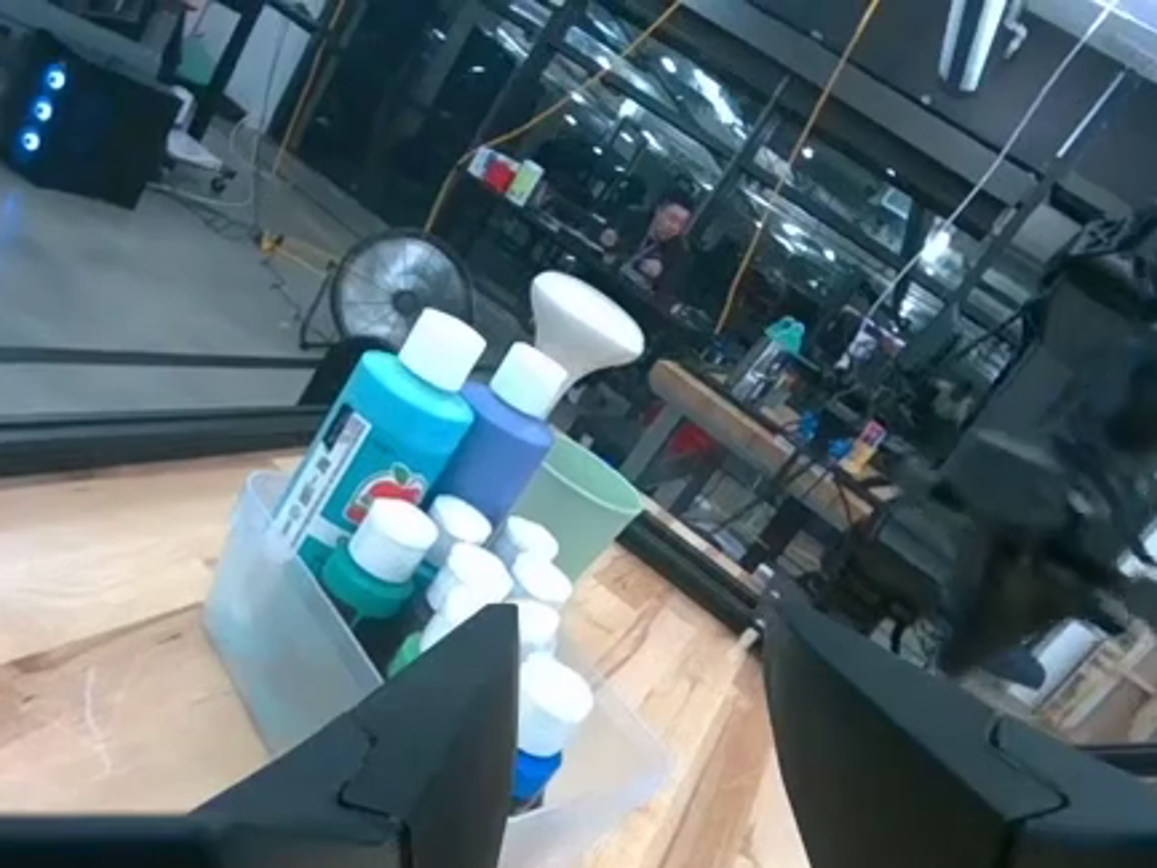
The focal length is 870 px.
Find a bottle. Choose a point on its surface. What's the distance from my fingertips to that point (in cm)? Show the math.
Where the fingertips would meet: pixel (657, 640), depth ≈ 11.0 cm
Bottle: pixel (396, 425), depth ≈ 32.3 cm
Ahead = object depth - fingertip depth = 32.3 - 11.0 = 21.3 cm
Right of the fingertips ≈ -7.7 cm
Down from the fingertips ≈ -4.3 cm
Straight-line distance = √(ahead² + right² + down²) = √(21.3² + (-7.7)² + (-4.3)²) = 23.1 cm
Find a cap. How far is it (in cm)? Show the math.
Pixel: (444, 345)
Edge pixels: (412, 332), (472, 368)
Span in pixels = √((472 - 412)² + (368 - 332)²) = 70 px
Physical span ≈ 2.6 cm
Depth = focal length × physical span / span in pixels = 870 × 2.6 / 70 = 32.3 cm
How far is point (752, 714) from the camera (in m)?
0.62
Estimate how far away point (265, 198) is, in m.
4.49
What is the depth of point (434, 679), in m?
0.08
